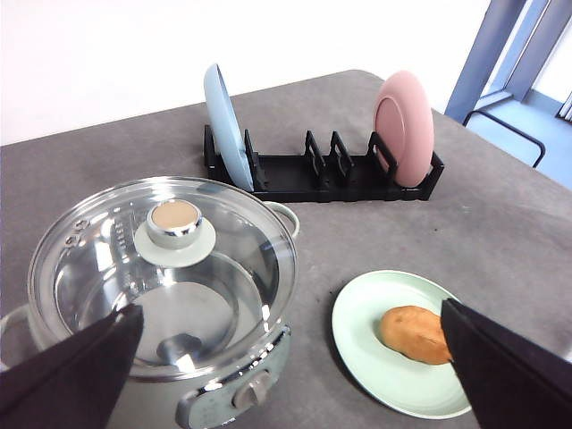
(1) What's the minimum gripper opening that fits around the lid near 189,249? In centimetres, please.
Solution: 23.4 cm
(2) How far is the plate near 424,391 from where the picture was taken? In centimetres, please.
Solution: 47.8 cm
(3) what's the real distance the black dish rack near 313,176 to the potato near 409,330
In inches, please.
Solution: 13.6 in
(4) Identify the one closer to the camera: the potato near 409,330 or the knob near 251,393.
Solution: the knob
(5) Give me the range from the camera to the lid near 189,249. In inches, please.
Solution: 13.8 in
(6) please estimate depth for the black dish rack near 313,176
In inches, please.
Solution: 29.1 in
